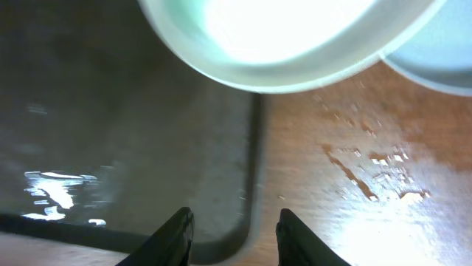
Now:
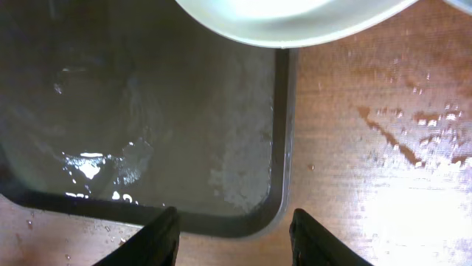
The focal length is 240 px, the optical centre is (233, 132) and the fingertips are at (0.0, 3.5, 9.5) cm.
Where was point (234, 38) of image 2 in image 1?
[215, 79]
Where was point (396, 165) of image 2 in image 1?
[354, 198]
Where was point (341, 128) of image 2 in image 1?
[307, 162]
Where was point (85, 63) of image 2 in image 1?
[67, 87]
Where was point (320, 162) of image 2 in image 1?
[288, 193]
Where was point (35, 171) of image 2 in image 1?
out of view
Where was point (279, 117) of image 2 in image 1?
[252, 149]
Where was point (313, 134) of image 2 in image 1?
[282, 167]
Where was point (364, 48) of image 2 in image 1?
[328, 95]
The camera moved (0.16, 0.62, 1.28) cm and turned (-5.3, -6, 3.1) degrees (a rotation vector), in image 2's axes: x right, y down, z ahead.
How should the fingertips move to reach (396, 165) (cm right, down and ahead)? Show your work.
Match in image 1: (354, 198)
Lens distortion: small
Without the rotation = (354, 198) rotated by (5.3, 6, -3.1) degrees = (388, 170)
Parallax in x = 388 - 396 = -8 px, too small to triangulate
Depth by eye ~ 16.6 cm
Right of the camera ~ 11.4 cm
Down from the camera ~ 2.4 cm
Offset = (right, down, depth) - fingertips = (11.4, 2.4, 16.6) - (0.0, 3.5, 9.5) = (11.4, -1.1, 7.1) cm
Between the fingers? no
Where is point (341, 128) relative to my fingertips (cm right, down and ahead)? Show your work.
Match in image 1: (307, 162)
Lens distortion: small
Without the rotation = (307, 162) rotated by (5.3, 6, -3.1) degrees = (336, 136)
Parallax in y = 136 - 128 = 8 px, too small to triangulate
Depth by eye ~ 16.7 cm
Right of the camera = (x - centre x) * depth / focal length = (341 - 233) * 16.7 / 240 = 7.5 cm
Down from the camera = (y - centre y) * depth / focal length = (128 - 132) * 16.7 / 240 = -0.3 cm
Offset = (right, down, depth) - fingertips = (7.5, -0.3, 16.7) - (0.0, 3.5, 9.5) = (7.5, -3.8, 7.2) cm
Between the fingers? no
